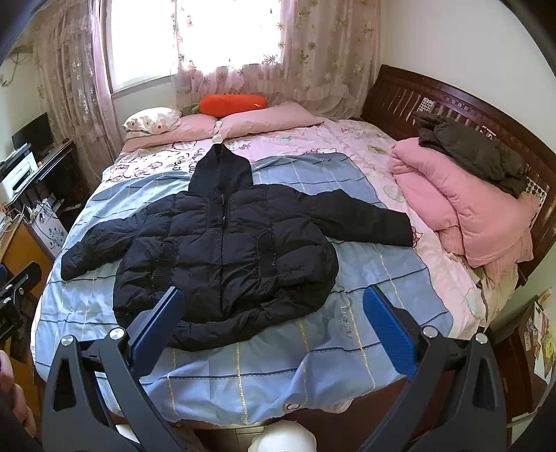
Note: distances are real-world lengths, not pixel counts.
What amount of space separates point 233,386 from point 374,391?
0.974 ft

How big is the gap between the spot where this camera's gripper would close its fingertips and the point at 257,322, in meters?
0.32

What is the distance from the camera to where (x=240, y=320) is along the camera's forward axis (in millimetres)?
401

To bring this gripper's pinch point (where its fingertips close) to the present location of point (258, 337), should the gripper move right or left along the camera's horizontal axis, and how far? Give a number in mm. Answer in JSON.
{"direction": "left", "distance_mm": 36}

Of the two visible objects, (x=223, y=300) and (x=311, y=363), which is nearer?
(x=311, y=363)

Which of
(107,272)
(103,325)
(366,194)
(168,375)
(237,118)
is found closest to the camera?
(168,375)

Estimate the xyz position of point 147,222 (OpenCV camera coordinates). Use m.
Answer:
(-0.404, -0.011, 0.601)

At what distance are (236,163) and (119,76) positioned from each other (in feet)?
4.80

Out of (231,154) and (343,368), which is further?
(231,154)

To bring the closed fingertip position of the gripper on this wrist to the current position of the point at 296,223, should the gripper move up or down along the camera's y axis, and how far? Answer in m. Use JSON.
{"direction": "up", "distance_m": 0.042}

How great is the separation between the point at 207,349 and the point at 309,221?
16.49 inches

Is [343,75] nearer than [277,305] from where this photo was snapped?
No

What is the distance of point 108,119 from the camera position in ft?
3.83

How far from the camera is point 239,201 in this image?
70.7 centimetres

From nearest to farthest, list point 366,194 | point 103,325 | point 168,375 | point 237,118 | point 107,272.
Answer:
1. point 168,375
2. point 103,325
3. point 107,272
4. point 366,194
5. point 237,118

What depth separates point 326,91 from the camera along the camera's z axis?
1460mm

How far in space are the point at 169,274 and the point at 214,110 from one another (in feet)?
4.14

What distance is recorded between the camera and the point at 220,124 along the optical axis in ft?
4.08

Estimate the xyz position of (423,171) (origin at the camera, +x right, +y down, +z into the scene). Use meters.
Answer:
(0.618, -0.222, 0.711)

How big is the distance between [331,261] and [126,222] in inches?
25.37

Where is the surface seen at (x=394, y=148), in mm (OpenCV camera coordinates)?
(571, -366, 855)

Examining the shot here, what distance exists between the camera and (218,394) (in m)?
0.31

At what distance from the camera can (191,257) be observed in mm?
521

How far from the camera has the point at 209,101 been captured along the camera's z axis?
1.29 metres

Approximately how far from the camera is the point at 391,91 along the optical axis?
51.83 inches

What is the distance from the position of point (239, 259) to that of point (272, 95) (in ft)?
4.67

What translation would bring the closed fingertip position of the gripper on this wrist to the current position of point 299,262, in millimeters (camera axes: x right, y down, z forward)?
(53, 43, 323)
